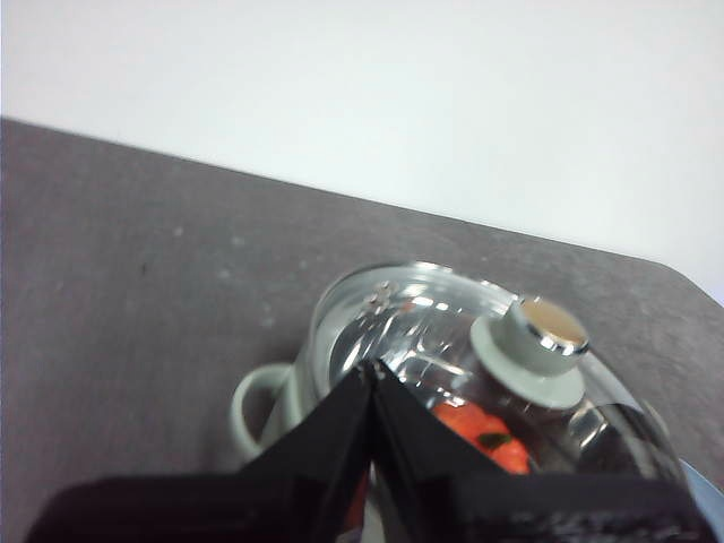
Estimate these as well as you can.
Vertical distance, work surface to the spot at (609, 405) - 5.0 in
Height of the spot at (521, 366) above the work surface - 6.8 in
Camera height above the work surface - 12.7 in
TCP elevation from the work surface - 9.2 in
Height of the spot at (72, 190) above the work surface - 0.0 in
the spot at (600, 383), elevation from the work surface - 5.2 in
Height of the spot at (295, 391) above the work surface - 4.8 in
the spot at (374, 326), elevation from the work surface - 4.4 in
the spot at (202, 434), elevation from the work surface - 0.0 in
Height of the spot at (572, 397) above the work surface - 6.7 in
